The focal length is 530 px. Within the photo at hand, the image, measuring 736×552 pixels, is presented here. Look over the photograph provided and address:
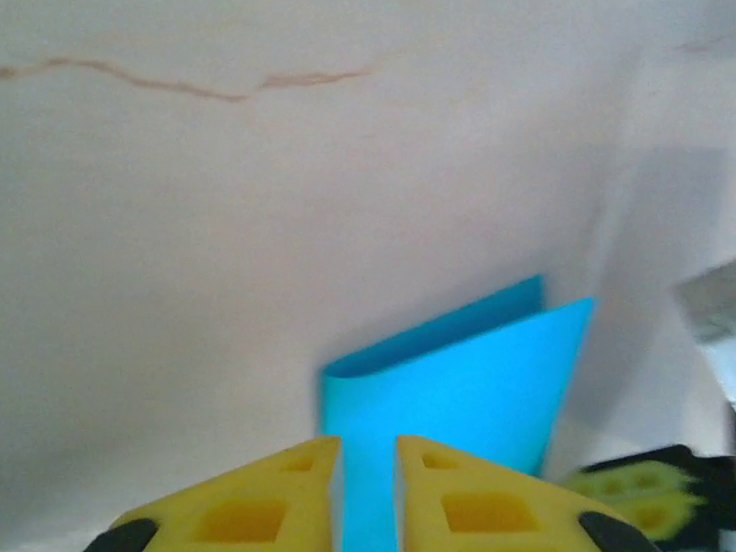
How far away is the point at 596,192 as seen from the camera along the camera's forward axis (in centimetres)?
19.7

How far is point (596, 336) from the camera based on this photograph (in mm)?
217

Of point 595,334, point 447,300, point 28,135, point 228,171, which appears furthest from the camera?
point 595,334

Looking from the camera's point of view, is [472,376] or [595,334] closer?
[472,376]

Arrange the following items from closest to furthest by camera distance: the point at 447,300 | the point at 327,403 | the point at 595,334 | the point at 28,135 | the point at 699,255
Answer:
1. the point at 28,135
2. the point at 327,403
3. the point at 447,300
4. the point at 595,334
5. the point at 699,255

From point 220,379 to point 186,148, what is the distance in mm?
46

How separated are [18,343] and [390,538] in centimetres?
11.3

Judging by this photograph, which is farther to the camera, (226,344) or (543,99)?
(543,99)

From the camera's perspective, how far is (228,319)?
0.349 feet

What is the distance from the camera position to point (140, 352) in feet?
0.314

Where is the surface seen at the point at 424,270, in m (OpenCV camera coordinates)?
(0.015, -0.002, 0.142)

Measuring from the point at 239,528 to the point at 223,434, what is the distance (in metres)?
0.040

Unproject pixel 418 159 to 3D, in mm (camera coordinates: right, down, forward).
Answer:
(13, -30, 133)

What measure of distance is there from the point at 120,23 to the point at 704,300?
0.159 meters

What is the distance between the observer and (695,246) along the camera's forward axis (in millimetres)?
276

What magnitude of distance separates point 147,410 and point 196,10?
0.243 feet

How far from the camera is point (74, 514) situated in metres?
0.093

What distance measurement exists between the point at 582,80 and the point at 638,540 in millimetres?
159

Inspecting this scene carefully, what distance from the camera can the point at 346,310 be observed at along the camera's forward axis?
12.7 centimetres

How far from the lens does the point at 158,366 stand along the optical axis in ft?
0.323

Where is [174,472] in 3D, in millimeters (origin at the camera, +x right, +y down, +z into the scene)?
(-39, 39, 104)

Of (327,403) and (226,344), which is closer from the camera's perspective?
(226,344)

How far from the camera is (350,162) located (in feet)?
0.392
